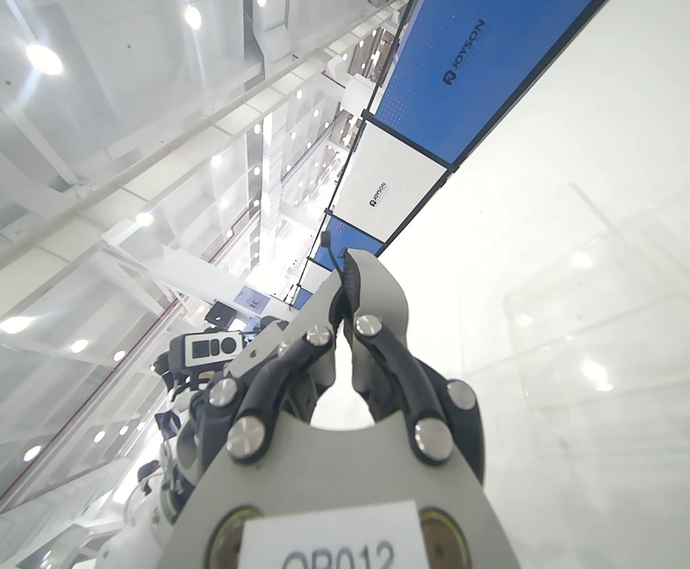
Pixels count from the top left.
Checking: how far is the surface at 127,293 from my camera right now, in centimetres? About 564.1 cm.
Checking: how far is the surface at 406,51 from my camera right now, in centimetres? About 180.1 cm.
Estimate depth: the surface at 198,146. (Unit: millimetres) About 5399 mm.
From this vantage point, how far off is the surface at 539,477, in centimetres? It's 12.1 cm away.
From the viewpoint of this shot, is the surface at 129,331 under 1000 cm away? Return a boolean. true
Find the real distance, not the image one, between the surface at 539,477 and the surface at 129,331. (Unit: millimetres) Around 8500 mm, point to point.
